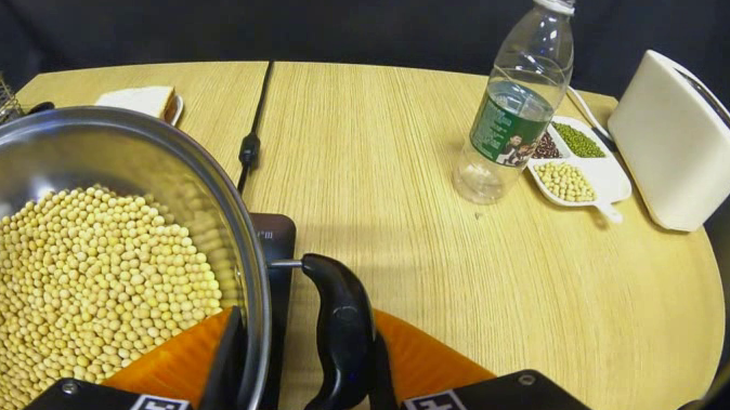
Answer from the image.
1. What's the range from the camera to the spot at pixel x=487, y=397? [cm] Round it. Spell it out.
Seven centimetres
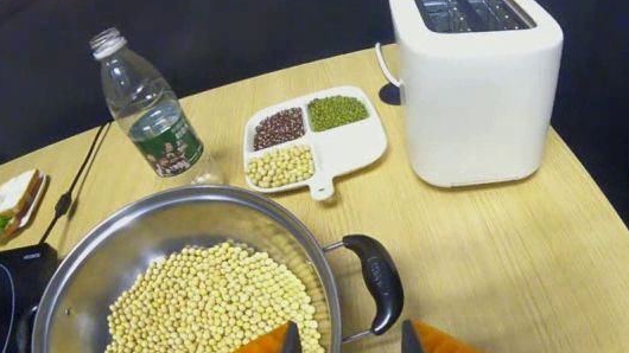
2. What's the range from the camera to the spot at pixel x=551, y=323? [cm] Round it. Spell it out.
Nineteen centimetres
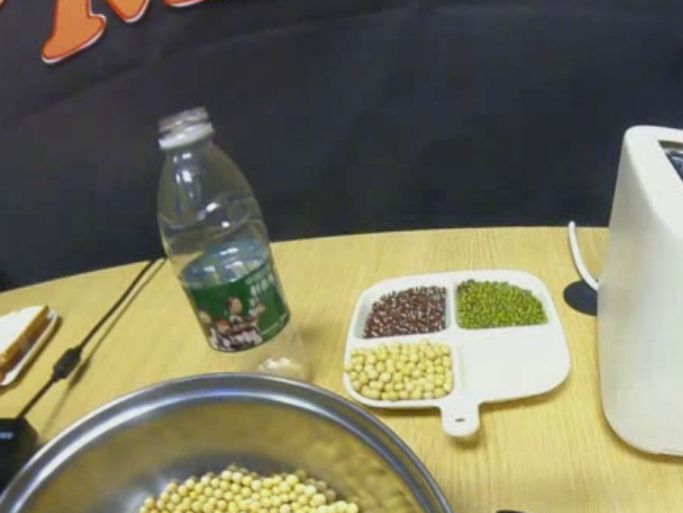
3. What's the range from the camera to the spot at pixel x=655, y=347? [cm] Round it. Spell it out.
Eighteen centimetres
